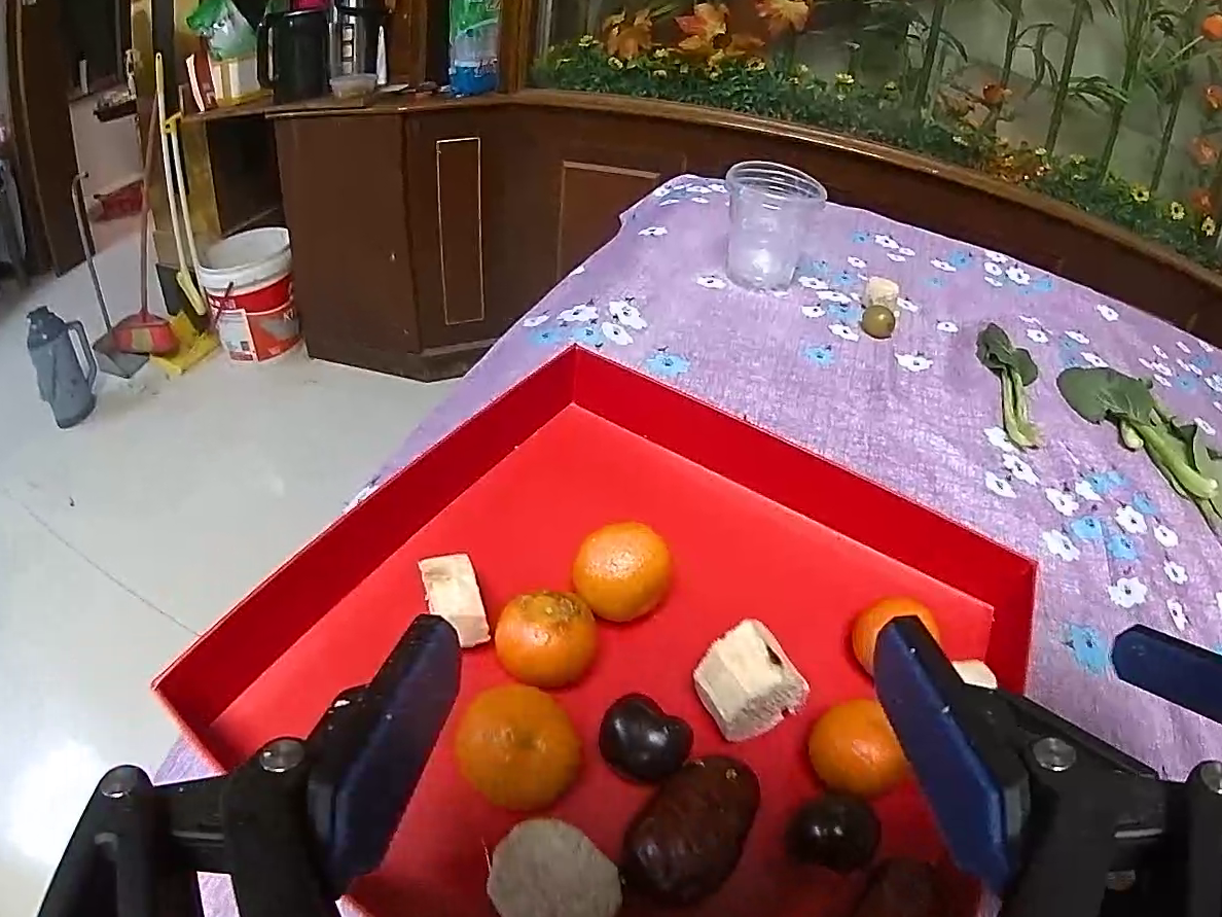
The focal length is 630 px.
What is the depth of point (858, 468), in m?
0.323
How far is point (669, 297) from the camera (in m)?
0.443
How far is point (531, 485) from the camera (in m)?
0.269
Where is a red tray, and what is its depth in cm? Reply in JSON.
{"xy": [280, 634], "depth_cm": 18.0}
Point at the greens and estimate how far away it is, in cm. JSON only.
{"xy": [1155, 433], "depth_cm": 37.3}
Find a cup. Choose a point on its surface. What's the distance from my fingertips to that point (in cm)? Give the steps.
Where the fingertips would meet: at (668, 616), depth ~ 13.1 cm
Cup: at (770, 227), depth ~ 44.2 cm
Ahead = object depth - fingertip depth = 44.2 - 13.1 = 31.1 cm
Right of the fingertips ~ 7.5 cm
Down from the fingertips ~ -20.0 cm
Straight-line distance = sqrt(ahead**2 + right**2 + down**2) = sqrt(31.1**2 + 7.5**2 + (-20.0)**2) = 37.7 cm
